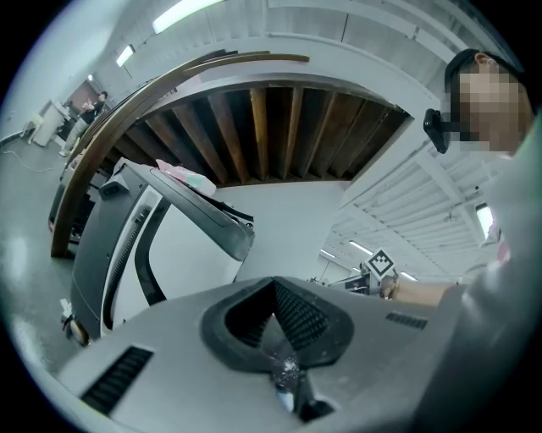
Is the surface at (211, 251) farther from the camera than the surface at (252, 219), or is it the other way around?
The surface at (252, 219)
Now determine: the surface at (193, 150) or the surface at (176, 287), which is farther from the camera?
The surface at (193, 150)
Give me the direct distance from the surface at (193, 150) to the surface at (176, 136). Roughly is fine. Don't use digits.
Twenty-five centimetres
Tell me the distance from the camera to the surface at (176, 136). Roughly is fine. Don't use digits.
Ninety centimetres
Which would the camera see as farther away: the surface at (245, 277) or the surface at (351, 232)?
The surface at (351, 232)
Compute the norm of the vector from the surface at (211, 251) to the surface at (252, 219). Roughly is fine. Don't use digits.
Thirty centimetres
